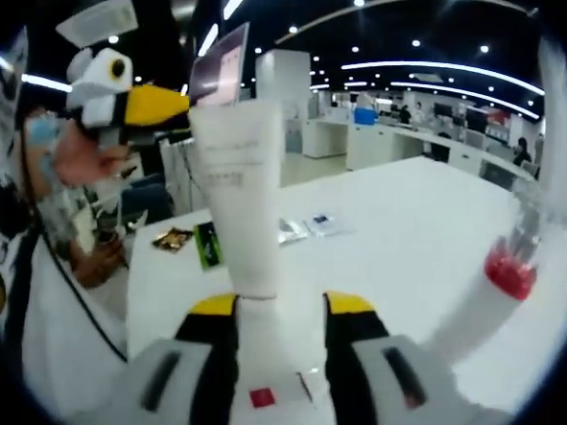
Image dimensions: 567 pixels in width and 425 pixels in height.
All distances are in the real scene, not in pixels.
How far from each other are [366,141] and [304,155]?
4.838 feet

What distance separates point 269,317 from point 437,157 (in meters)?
3.305

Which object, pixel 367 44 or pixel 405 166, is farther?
pixel 367 44

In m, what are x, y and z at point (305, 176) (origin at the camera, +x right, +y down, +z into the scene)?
(0.304, -0.501, 2.714)

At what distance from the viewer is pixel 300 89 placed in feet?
12.678

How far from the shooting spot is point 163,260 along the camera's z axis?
10.00 inches

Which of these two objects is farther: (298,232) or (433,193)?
(433,193)

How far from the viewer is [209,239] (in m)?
0.298

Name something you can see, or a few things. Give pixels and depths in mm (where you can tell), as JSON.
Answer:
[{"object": "white table", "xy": [405, 218], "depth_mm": 329}, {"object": "white plastic squeeze tube", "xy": [244, 226]}, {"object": "dark green flat packet", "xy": [206, 246], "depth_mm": 283}, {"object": "clear cap", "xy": [509, 272]}, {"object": "gold foil sachet", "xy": [174, 239], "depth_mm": 297}]

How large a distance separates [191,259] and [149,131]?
0.182 metres

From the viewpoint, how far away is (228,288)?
0.709ft

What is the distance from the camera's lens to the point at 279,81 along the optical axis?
3.659 m

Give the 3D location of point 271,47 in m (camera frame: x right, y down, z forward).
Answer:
(-0.283, -3.820, 3.477)

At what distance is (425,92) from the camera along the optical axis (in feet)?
12.284

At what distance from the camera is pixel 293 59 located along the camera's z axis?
353.9 centimetres

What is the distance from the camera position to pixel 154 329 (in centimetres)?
15.4

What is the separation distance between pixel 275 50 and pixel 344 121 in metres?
2.422

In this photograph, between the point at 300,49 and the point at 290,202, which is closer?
the point at 290,202
